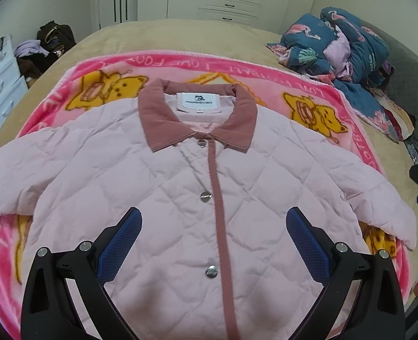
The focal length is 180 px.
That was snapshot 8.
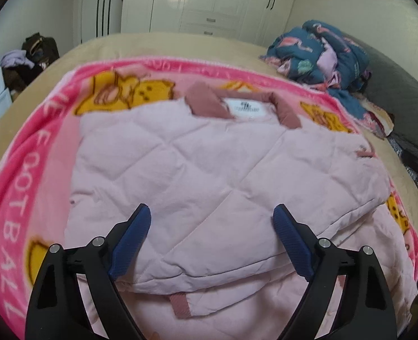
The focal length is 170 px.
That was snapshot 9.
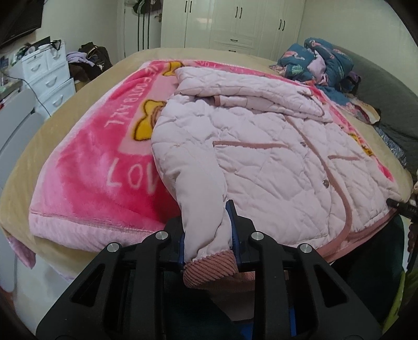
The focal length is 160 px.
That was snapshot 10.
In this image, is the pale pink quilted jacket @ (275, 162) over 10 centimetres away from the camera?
Yes.
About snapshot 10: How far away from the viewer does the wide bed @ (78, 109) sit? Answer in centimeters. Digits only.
34.9
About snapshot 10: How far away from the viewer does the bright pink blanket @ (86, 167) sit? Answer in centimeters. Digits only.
20.2
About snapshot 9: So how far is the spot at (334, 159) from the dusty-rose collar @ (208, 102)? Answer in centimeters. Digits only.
20.8
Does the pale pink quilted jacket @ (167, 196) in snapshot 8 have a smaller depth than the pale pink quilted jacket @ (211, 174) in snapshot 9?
No.
